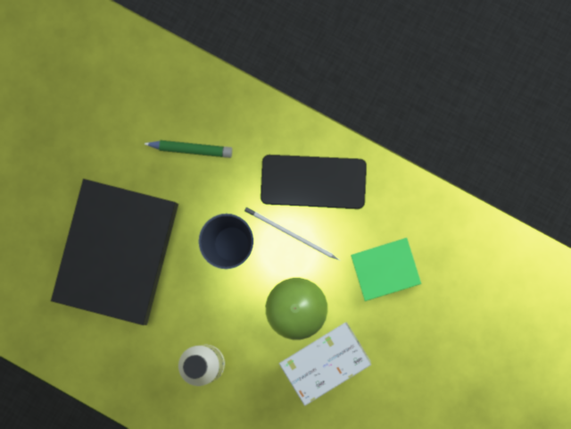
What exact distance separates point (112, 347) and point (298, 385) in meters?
0.305

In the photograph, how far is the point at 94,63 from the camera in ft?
6.641

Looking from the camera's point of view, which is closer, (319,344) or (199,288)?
(319,344)

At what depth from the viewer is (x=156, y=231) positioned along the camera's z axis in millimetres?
1966

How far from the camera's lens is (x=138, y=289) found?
196.2 centimetres

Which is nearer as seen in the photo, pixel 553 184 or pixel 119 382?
pixel 119 382

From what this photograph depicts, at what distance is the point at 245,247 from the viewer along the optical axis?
199.1 centimetres

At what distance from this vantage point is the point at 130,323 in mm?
1997

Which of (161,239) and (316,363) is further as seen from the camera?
(161,239)

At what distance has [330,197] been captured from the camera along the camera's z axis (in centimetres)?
198.5

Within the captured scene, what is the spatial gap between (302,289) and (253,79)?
0.303 metres

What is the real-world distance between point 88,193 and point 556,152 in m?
1.143

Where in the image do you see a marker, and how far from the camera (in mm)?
[192, 148], 1993 mm

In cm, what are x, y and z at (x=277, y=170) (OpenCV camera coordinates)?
(-1.1, -6.0, 199.1)

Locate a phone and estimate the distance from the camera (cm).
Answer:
(313, 181), 198.8 cm

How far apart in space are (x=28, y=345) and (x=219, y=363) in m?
0.275

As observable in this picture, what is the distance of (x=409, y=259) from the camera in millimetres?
1945

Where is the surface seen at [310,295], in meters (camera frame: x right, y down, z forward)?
(0.033, 0.105, 1.916)

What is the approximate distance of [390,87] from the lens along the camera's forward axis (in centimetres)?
283.2
